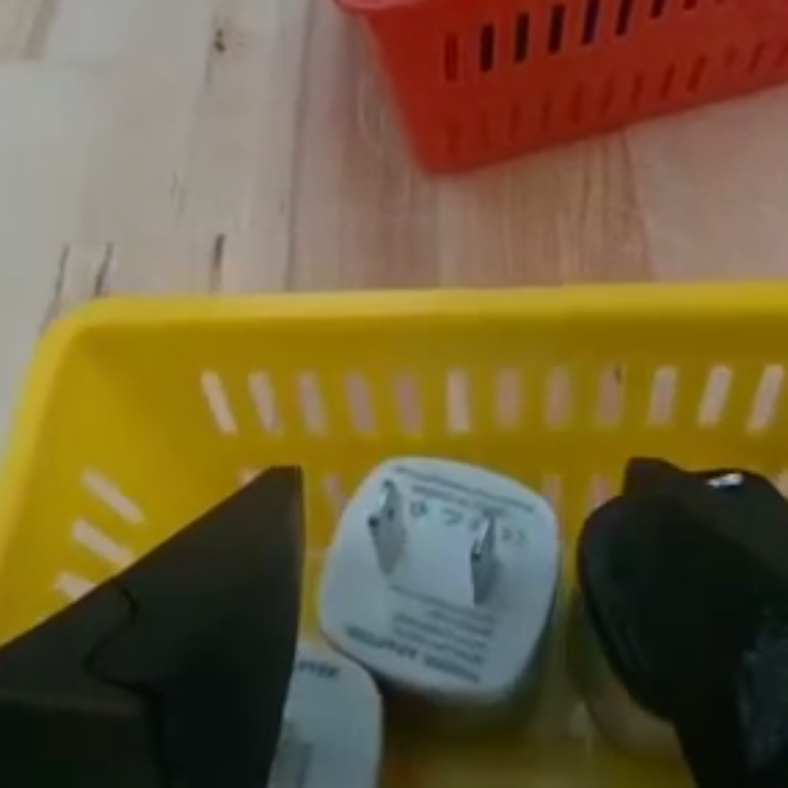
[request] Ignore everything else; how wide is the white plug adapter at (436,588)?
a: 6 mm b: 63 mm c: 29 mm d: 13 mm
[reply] c: 29 mm
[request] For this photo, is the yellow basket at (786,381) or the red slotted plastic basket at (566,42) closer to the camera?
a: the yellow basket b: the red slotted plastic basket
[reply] a: the yellow basket
